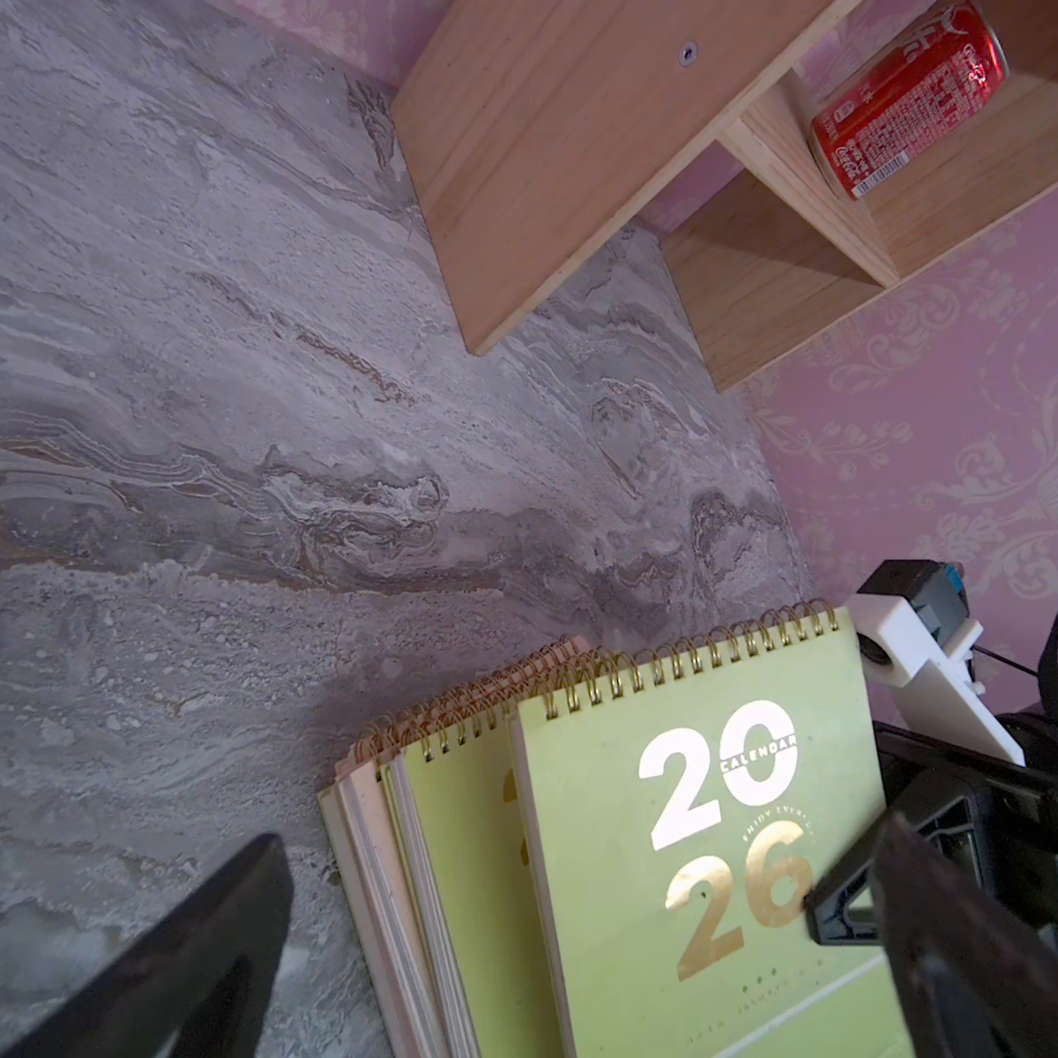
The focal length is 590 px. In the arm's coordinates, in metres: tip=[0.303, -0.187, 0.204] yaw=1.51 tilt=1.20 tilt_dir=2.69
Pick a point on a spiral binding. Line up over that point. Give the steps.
Spiral binding: pixel (623, 670)
Spot straight below the gripper: (203, 895)
Gap right in the image ≈ 0.070 m
Gap up in the image ≈ 0.059 m
Image right, in the arm's axes = (cos(yaw), sin(yaw)) = (cos(1.51), sin(1.51)) = (0.061, 0.998)
Image up, in the arm's axes = (-sin(yaw), cos(yaw)) = (-0.998, 0.061)
Move = gap right * image right + gap up * image up = 0.070 * (0.061, 0.998) + 0.059 * (-0.998, 0.061) = (-0.055, 0.073) m
New position = tip + move = (0.303, -0.187) + (-0.055, 0.073) = (0.248, -0.114) m
Length of the move = sqrt((-0.055)^2 + 0.073^2) = 0.091 m
Already lined up (within 0.02 m)? 0.091 >= 0.02, so no
